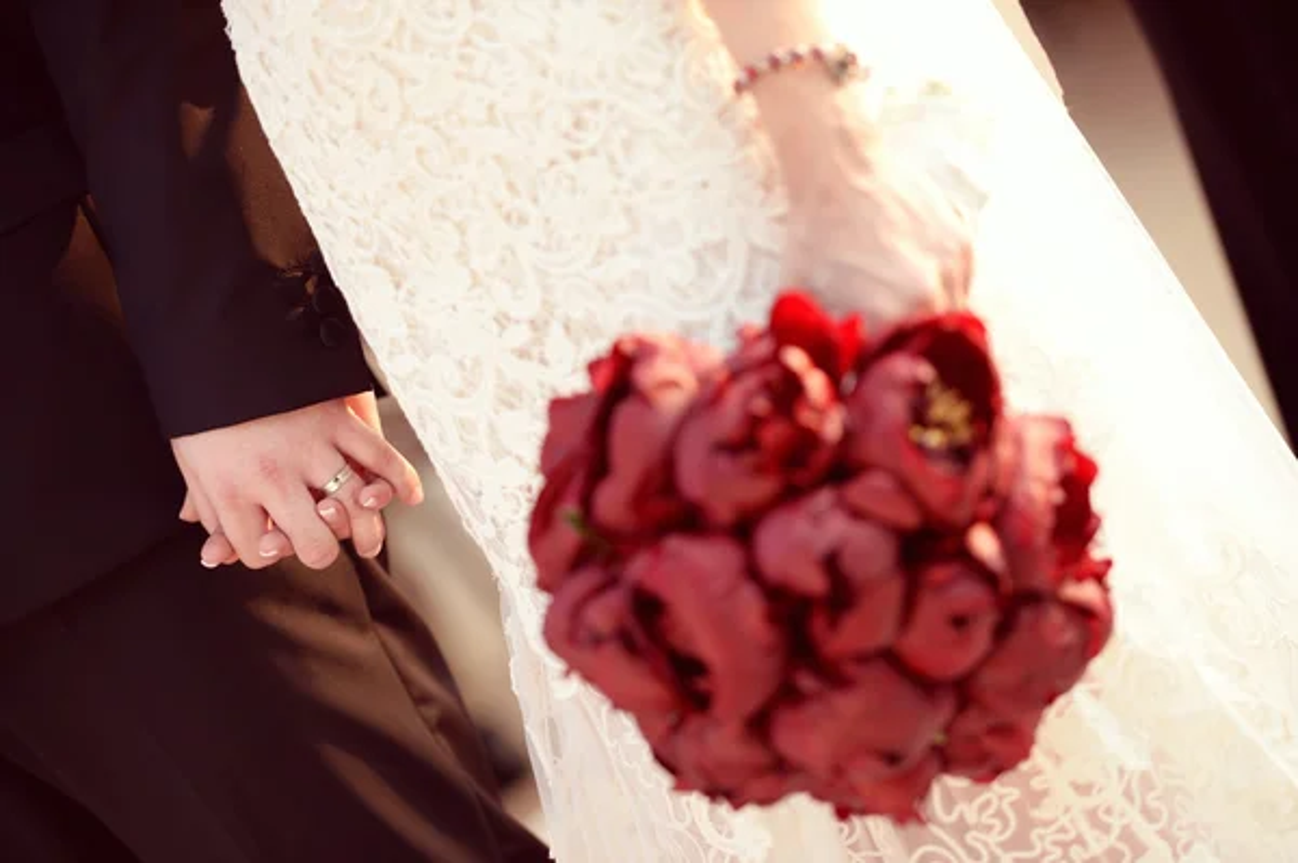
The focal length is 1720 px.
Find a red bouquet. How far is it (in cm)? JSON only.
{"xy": [820, 559], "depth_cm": 66.9}
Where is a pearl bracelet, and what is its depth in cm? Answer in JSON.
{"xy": [801, 57], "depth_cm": 80.2}
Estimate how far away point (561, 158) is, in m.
0.874
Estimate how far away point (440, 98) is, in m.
0.886
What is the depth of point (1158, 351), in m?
0.948
